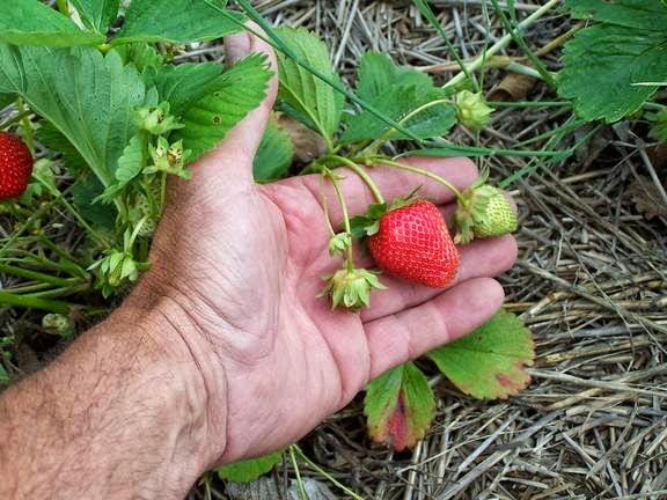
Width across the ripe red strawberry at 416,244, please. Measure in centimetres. 3 cm.
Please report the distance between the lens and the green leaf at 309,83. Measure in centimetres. 52 cm.
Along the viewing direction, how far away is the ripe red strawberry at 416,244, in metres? 0.49 m.
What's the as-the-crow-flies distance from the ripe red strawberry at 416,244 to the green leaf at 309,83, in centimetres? 8 cm.
